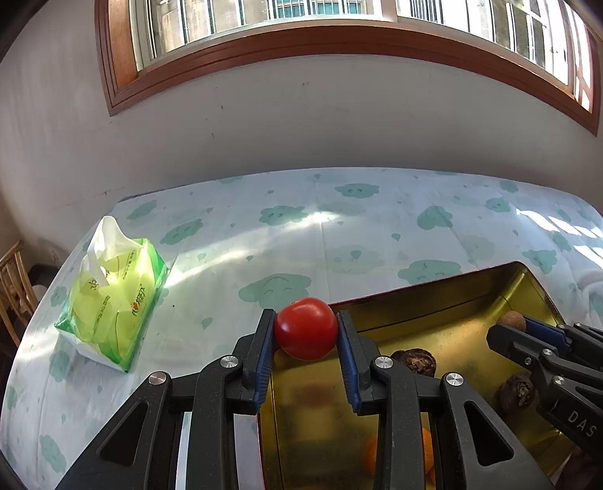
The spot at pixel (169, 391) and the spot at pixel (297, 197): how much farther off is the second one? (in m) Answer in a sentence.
The depth of the spot at pixel (297, 197) minus the depth of the spot at pixel (169, 391) comes out to 0.289 m.
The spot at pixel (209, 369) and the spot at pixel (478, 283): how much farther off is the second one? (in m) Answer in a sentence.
The depth of the spot at pixel (478, 283) minus the depth of the spot at pixel (209, 369) comes out to 0.091 m.
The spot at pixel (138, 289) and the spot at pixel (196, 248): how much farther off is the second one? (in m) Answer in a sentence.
The depth of the spot at pixel (196, 248) minus the depth of the spot at pixel (138, 289) comes out to 0.092 m.
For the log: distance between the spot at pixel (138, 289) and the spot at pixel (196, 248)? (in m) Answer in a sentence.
The distance from the spot at pixel (138, 289) to the spot at pixel (196, 248) is 0.103 m.
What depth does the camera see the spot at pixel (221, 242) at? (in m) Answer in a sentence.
The spot at pixel (221, 242) has a depth from the camera of 0.288 m.
